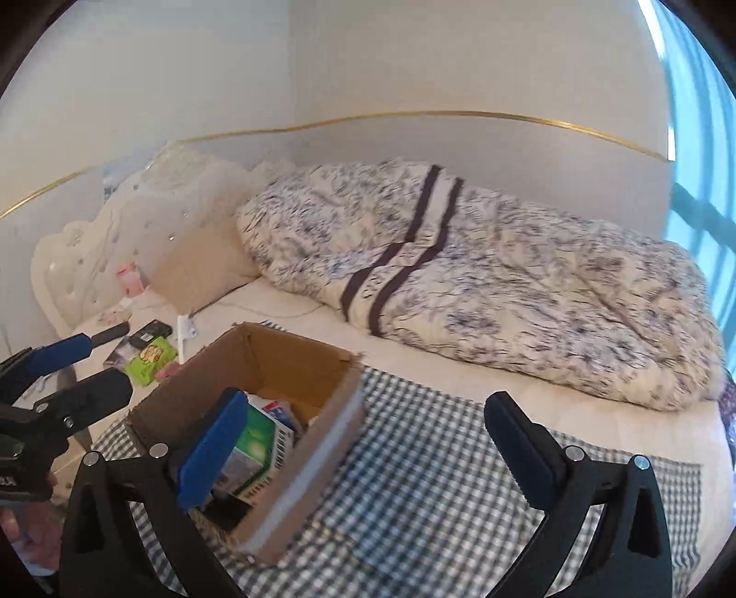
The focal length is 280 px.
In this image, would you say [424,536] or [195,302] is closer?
[424,536]

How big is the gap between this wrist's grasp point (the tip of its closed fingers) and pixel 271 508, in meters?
0.187

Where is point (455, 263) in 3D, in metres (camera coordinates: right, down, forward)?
(0.250, -0.130, 0.775)

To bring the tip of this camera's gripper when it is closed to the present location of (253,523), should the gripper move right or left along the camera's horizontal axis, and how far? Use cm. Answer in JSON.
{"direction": "left", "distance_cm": 10.0}

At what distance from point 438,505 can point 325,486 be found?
151 mm

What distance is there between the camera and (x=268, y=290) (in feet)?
2.873

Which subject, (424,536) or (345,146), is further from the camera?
(345,146)

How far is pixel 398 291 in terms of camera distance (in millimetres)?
670

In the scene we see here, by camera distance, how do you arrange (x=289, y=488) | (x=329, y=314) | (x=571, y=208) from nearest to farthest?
(x=289, y=488) < (x=329, y=314) < (x=571, y=208)

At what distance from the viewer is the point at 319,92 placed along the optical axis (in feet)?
4.246

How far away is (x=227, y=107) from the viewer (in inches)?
44.15

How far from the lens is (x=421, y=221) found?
2.727 feet

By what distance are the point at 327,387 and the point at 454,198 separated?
751 millimetres

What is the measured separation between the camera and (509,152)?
0.957 m

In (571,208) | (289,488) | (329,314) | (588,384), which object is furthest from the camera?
(571,208)

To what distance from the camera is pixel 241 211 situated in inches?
36.52

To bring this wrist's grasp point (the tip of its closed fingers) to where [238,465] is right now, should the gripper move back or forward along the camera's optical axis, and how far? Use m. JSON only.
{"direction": "forward", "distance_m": 0.106}

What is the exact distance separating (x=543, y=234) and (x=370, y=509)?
0.796m

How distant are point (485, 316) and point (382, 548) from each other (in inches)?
18.51

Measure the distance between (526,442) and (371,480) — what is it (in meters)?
0.336

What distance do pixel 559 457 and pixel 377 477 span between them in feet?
1.138

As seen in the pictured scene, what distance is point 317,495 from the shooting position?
0.285m

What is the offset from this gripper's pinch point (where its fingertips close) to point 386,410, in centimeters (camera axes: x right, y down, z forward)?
(3.0, 13.4, 32.9)

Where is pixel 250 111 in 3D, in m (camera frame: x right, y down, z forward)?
(-0.677, -1.147, 1.246)

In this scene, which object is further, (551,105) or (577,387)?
(551,105)

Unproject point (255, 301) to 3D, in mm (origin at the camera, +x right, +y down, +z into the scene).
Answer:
(-340, -21, 813)

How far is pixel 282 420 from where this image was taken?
1.179ft
